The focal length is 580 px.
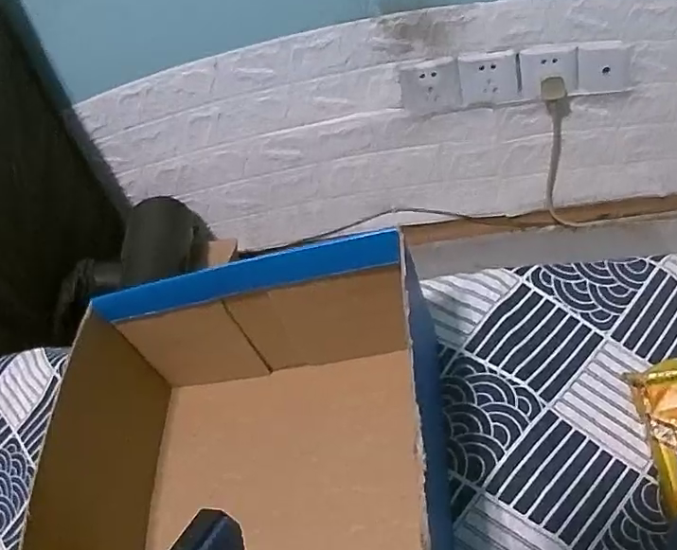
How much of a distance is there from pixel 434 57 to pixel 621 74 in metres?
0.274

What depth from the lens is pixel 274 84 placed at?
0.815 metres

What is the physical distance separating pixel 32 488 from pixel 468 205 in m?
0.807

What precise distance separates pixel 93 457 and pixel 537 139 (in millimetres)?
757

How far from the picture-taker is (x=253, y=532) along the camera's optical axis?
0.344 m

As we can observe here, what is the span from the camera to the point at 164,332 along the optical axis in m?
0.397

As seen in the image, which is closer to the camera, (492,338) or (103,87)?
(492,338)

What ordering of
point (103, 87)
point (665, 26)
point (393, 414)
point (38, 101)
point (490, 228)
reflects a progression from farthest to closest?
point (490, 228) → point (103, 87) → point (38, 101) → point (665, 26) → point (393, 414)

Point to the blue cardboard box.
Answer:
(285, 493)

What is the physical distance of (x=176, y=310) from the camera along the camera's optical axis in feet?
1.237

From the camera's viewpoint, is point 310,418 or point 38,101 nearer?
point 310,418

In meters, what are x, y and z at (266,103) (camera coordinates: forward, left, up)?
(0.839, 0.113, 0.255)

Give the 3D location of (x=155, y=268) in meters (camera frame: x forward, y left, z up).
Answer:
(0.851, 0.277, 0.016)

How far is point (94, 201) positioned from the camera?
2.886ft

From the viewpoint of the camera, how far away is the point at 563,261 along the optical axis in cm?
89.6

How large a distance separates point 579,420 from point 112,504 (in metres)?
0.308

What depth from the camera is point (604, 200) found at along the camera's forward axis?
91.3cm

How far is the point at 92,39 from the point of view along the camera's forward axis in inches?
29.93
